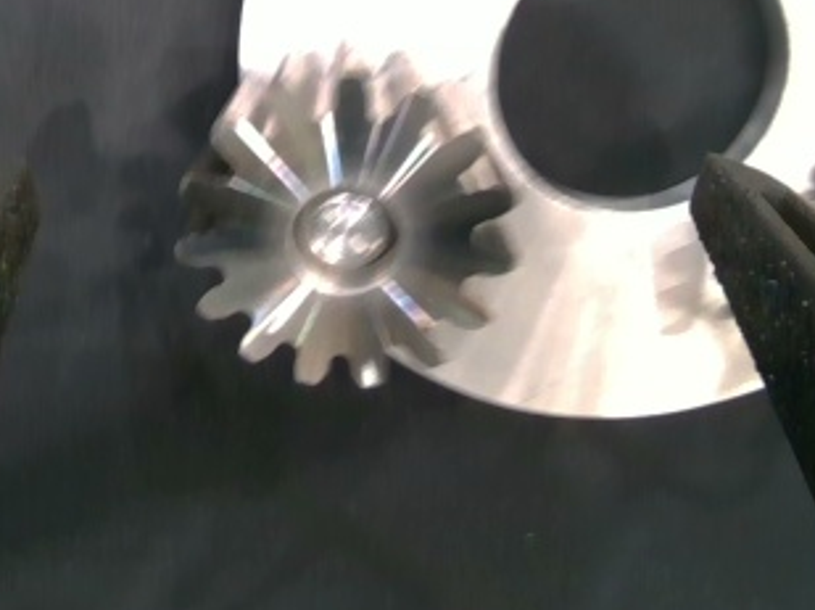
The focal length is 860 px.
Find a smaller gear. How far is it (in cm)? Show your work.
Location: (341, 196)
Opposite edges: (227, 110), (443, 326)
Size in pixels = √((443 - 227)² + (326 - 110)²) = 305 px
Actual size ≈ 4.3 cm
Distance = focal length · actual size / size in pixels = 860 · 4.3 / 305 = 12.1 cm
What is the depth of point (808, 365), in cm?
9.6
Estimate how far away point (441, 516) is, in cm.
18.7
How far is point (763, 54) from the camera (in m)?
0.147
